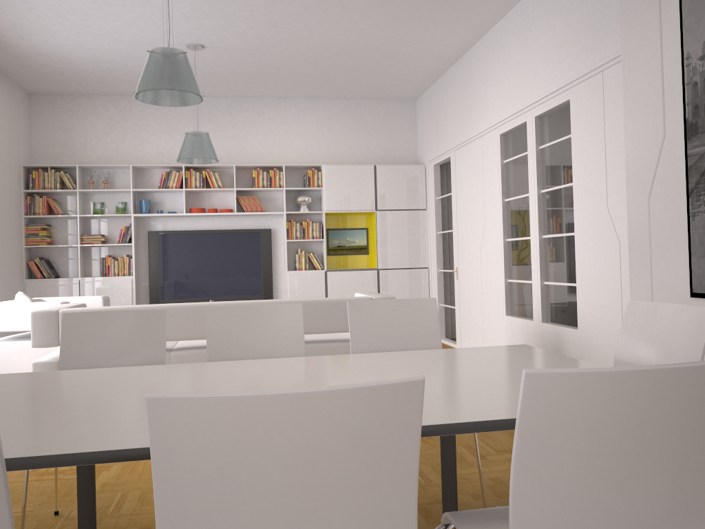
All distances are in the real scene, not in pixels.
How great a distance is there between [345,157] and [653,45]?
562 centimetres

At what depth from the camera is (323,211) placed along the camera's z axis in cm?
847

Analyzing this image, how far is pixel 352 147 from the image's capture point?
29.3ft

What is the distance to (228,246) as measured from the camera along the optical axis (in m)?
8.44

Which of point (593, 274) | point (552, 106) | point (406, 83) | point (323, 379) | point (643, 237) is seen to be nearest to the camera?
point (323, 379)

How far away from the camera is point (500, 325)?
6.31 m

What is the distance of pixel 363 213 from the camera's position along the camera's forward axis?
8.86 metres

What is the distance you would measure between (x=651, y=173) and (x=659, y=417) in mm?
2910

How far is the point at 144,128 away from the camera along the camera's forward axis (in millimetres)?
8435

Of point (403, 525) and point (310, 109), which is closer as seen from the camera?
point (403, 525)

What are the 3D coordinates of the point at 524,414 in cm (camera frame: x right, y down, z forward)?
(32, 30, 113)

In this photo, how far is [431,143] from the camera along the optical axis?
846 cm

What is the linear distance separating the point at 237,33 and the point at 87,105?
3.18m

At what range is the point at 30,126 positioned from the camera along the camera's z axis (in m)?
8.18

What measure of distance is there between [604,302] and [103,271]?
20.4ft

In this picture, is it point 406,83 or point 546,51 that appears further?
point 406,83

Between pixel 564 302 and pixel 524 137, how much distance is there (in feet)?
5.40

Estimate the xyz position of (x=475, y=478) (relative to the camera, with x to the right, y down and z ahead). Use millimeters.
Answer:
(630, 1162, 3130)

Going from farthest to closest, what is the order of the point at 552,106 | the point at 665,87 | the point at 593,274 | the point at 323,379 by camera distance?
the point at 552,106
the point at 593,274
the point at 665,87
the point at 323,379

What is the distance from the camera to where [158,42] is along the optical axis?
6.45m

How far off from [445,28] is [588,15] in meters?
1.98

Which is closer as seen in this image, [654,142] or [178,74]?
[654,142]

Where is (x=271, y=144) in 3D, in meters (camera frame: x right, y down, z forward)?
(-1.16, -1.53, 8.74)
